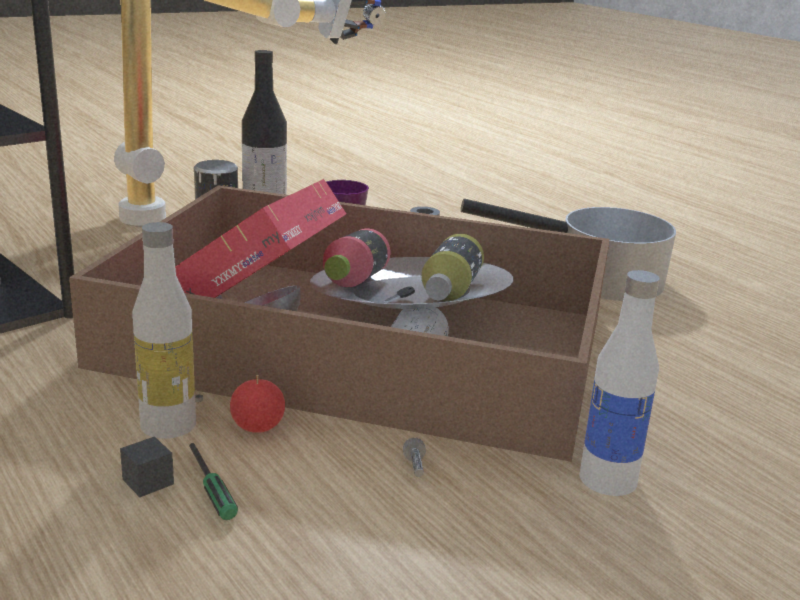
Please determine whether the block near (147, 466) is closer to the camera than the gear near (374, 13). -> yep
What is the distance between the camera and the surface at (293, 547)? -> roughly 0.847 m
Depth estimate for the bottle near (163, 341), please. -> roughly 0.952 m
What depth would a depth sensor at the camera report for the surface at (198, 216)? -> roughly 1.365 m
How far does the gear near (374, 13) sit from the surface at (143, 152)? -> roughly 0.566 m
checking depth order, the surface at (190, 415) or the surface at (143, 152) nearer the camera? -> the surface at (190, 415)
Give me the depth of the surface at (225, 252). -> roughly 1.072 m
